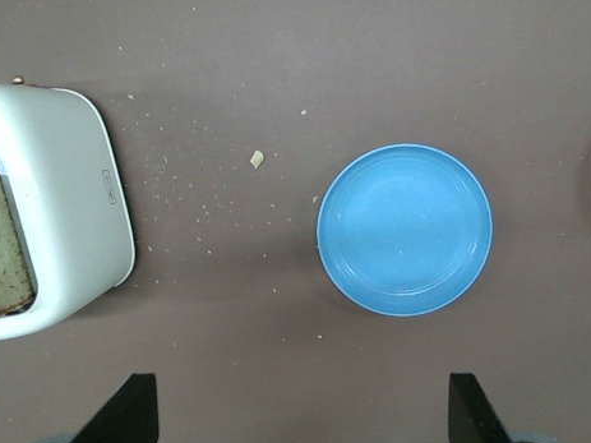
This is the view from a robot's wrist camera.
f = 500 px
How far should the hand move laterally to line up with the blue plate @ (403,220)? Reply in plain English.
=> I need to move sideways to line up with the blue plate, and the move is 8.8 centimeters to the right.
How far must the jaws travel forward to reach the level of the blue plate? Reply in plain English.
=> The forward offset of the blue plate from the gripper's fingertips along the gripper's axis is 41.1 centimeters.
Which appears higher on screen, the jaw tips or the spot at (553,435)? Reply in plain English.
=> In the image, the jaw tips appear higher than the spot at (553,435).
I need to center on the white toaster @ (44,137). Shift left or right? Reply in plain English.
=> Aligning the TCP with the white toaster requires a shift to the left.
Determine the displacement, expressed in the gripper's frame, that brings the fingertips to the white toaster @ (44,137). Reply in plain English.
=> In the gripper's frame, the offset from the fingertips to the white toaster @ (44,137) is 24.6 centimeters to the left, 9.1 centimeters up and 27.4 centimeters forward.
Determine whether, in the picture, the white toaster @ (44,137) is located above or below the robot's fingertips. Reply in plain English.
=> The white toaster @ (44,137) appears above the robot's fingertips in the picture.
